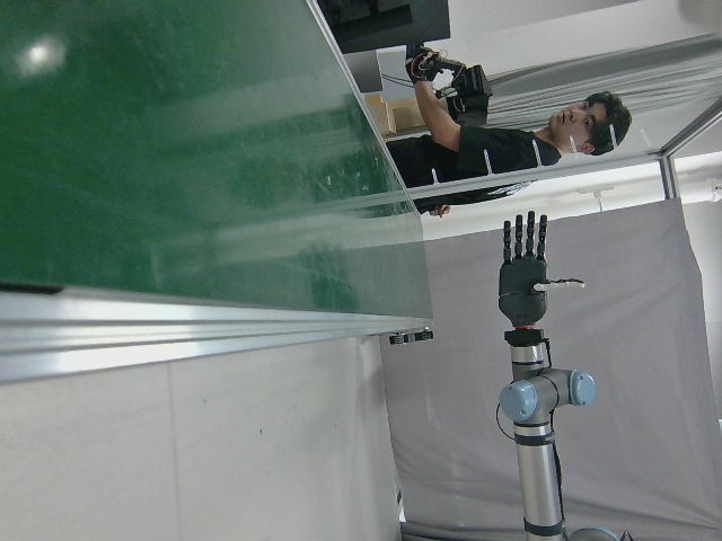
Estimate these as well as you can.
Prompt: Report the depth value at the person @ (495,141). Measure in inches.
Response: 65.6in

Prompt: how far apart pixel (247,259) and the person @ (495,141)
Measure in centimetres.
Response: 153.4cm

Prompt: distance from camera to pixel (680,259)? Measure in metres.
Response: 1.468m

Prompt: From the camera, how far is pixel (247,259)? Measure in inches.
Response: 10.6in

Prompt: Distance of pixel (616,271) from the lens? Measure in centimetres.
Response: 149.7cm

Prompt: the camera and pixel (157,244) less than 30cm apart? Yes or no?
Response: Yes

